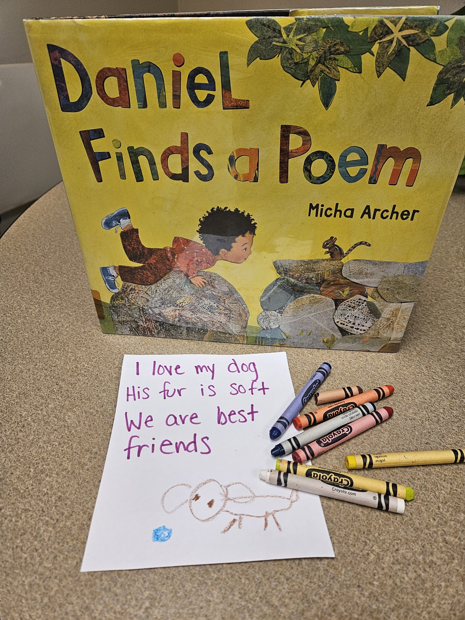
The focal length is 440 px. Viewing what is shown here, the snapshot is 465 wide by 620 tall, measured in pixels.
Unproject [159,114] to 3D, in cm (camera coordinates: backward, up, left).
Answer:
(-39, 18, 7)

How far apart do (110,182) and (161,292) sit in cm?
13

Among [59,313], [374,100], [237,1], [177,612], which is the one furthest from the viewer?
[237,1]

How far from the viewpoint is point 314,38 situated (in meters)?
0.35

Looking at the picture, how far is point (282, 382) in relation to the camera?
489mm

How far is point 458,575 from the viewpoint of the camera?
0.33m

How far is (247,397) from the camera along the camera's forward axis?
47 centimetres

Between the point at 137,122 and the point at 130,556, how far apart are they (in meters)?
0.37

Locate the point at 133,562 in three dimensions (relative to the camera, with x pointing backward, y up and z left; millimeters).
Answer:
(-337, -195, 77)

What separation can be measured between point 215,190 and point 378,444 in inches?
11.6

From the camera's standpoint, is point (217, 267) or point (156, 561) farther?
point (217, 267)

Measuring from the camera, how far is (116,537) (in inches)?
13.9

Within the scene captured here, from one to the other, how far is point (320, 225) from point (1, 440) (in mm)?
380

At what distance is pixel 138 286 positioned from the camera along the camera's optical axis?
0.51 meters

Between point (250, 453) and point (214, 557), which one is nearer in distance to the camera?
point (214, 557)

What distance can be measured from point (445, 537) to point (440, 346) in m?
0.25

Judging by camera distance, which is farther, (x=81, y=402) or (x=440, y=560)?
(x=81, y=402)

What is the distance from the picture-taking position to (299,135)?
39cm

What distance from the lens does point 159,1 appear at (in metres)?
1.11

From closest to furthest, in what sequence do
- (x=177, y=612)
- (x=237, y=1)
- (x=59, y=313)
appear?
(x=177, y=612), (x=59, y=313), (x=237, y=1)

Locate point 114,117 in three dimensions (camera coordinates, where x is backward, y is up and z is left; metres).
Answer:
(-0.40, 0.18, 0.11)

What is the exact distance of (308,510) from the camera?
37 centimetres

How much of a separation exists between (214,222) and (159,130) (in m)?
0.10
